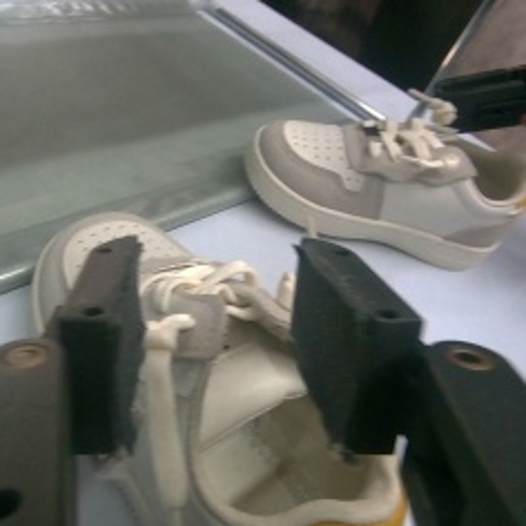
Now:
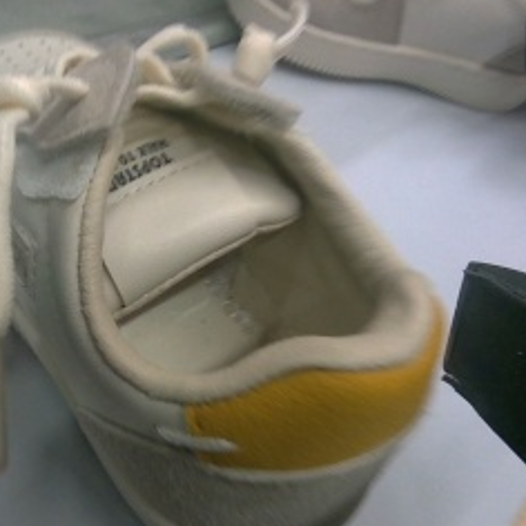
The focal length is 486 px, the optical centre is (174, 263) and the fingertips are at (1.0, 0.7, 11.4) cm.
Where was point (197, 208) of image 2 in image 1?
[247, 381]
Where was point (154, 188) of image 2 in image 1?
[218, 366]
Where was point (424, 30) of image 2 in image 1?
[399, 212]
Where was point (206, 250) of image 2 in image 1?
[253, 411]
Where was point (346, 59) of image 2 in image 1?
[339, 226]
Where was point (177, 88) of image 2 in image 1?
[239, 306]
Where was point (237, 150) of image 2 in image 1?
[271, 341]
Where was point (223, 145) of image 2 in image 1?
[262, 337]
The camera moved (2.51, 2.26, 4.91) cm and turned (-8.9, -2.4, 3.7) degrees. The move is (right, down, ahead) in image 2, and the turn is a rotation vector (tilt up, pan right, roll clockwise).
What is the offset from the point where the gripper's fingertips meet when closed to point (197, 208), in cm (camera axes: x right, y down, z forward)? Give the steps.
In image 1: (247, 381)
Lens distortion: small
Without the rotation = (247, 381) rotated by (8.9, 2.4, -3.7) degrees = (271, 298)
Parallax in y = 298 - 208 = 90 px
Pixels from centre = 298 - 263 = 35 px
Depth = (focal length * move down - pixels from centre * move ahead) / parallax = (486 * 2.26 - 35 * 4.91) / 90 = (1098.36 - 171.85) / 90 = 926.51 / 90 = 10.3 cm
Right of the camera = (x - centre x) * depth / focal length = (197 - 174) * 10.3 / 486 = 0.5 cm
Down from the camera = (y - centre y) * depth / focal length = (208 - 263) * 10.3 / 486 = -1.2 cm
Offset = (right, down, depth) - fingertips = (0.5, -1.2, 10.3) - (1.0, 0.7, 11.4) = (-0.5, -1.9, -1.1) cm
Between the fingers? no
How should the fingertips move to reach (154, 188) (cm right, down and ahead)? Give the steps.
In image 1: (218, 366)
Lens distortion: small
Without the rotation = (218, 366) rotated by (8.9, 2.4, -3.7) degrees = (242, 286)
Parallax in y = 286 - 188 = 98 px
Pixels from centre = 286 - 263 = 23 px
Depth = (focal length * move down - pixels from centre * move ahead) / parallax = (486 * 2.26 - 23 * 4.91) / 98 = (1098.36 - 112.93) / 98 = 985.43 / 98 = 10.1 cm
Right of the camera = (x - centre x) * depth / focal length = (154 - 174) * 10.1 / 486 = -0.4 cm
Down from the camera = (y - centre y) * depth / focal length = (188 - 263) * 10.1 / 486 = -1.6 cm
Offset = (right, down, depth) - fingertips = (-0.4, -1.6, 10.1) - (1.0, 0.7, 11.4) = (-1.4, -2.3, -1.3) cm
Between the fingers? no
